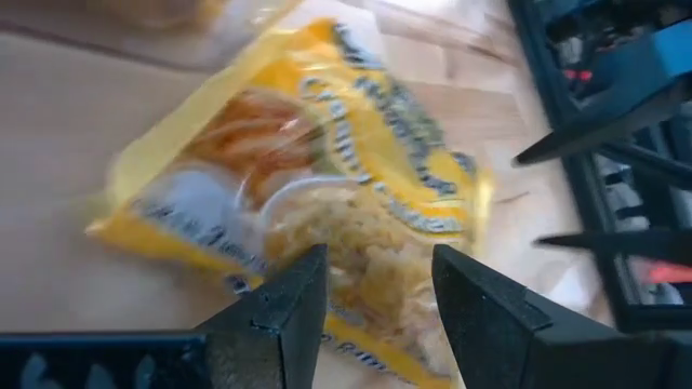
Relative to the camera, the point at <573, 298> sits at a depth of 32.4 cm.
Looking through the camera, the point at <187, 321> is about 10.4 cm away.
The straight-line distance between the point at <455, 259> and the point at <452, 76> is 20.9 cm.
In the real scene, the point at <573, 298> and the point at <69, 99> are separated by 38.7 cm, point to point.
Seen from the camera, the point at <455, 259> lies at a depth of 9.2 cm.
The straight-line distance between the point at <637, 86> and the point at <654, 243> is 6.7 cm.
